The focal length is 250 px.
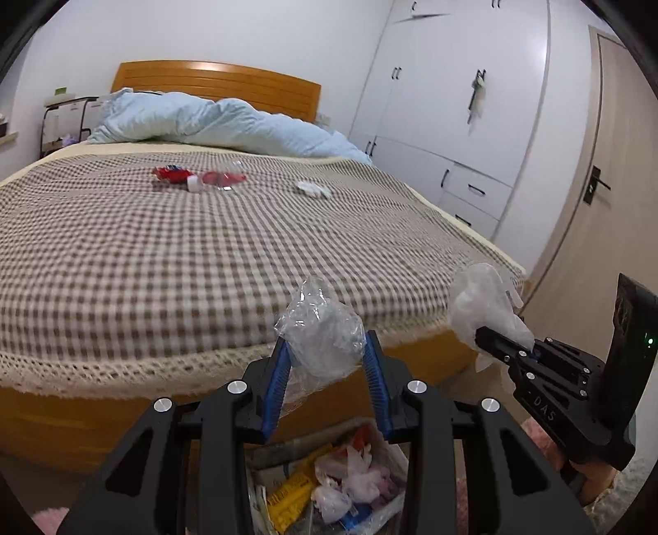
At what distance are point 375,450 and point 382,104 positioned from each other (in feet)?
7.63

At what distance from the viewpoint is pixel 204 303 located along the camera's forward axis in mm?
177

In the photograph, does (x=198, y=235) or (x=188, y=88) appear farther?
(x=188, y=88)

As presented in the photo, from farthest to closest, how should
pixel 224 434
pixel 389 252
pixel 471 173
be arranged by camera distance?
pixel 471 173 → pixel 389 252 → pixel 224 434

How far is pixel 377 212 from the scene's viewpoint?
58.1cm

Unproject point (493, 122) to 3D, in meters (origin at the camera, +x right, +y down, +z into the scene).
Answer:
(0.954, -0.879, 1.001)

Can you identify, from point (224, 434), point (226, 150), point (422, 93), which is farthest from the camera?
point (422, 93)

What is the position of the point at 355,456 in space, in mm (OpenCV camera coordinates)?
(49, 293, 336)

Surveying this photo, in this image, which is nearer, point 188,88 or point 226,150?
point 226,150

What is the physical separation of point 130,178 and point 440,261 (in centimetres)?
61.9

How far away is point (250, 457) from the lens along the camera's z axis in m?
0.30

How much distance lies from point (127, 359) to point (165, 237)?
0.13 metres

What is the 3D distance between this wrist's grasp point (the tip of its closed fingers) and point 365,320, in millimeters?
119

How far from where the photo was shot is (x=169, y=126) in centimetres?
82.9

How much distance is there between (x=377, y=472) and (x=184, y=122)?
4.363ft

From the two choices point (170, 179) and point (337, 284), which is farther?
point (170, 179)

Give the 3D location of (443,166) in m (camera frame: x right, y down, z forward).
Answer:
(0.751, -0.696, 1.375)

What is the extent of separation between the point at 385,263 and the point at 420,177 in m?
1.51

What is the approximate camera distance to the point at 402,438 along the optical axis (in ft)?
0.20

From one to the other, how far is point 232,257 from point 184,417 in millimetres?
187

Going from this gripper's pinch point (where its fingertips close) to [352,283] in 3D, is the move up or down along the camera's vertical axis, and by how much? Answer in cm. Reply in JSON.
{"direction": "up", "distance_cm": 2.8}

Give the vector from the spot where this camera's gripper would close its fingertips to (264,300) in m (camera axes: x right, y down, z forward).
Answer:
(-0.049, -0.016, 0.068)

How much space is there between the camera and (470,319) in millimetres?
178

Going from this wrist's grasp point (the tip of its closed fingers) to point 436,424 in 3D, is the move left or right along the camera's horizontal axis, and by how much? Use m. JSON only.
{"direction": "right", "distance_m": 0.031}

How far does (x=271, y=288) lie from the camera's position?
21.0cm

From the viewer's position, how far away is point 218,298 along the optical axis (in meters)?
0.18

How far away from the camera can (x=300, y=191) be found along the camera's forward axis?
0.54 metres
